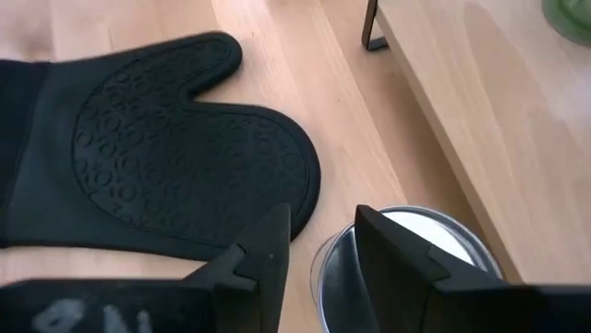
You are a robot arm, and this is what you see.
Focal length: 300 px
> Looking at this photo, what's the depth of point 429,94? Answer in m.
Estimated at 0.187 m.
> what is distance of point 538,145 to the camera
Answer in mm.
I'd say 175 mm.
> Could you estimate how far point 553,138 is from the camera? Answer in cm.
Somewhere near 17.7 cm.
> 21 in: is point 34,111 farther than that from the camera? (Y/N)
N
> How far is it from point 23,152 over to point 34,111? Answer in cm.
roughly 3.2 cm
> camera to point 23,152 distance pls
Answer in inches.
Its depth is about 8.3 in.
